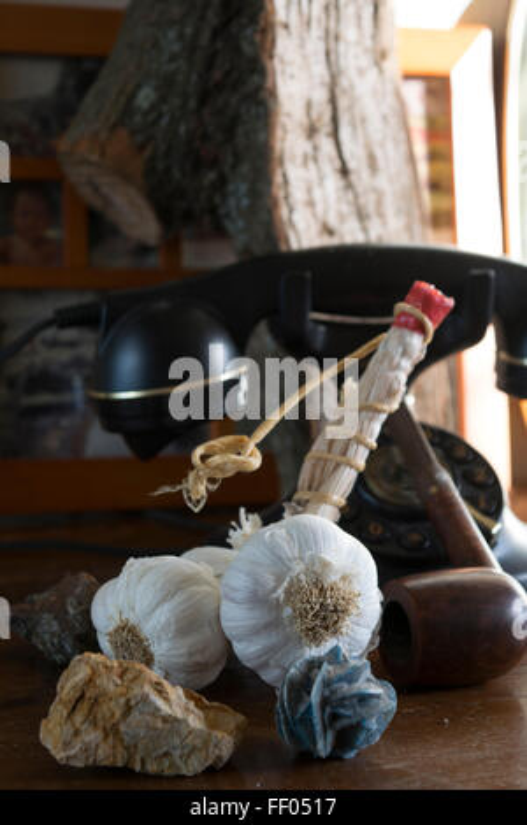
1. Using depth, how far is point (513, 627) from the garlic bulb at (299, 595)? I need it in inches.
3.4
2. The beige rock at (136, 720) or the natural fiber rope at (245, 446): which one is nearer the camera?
beige rock
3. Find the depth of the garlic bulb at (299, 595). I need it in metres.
0.491
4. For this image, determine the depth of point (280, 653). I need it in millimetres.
498
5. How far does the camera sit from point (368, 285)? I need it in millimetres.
738
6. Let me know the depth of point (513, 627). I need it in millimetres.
521
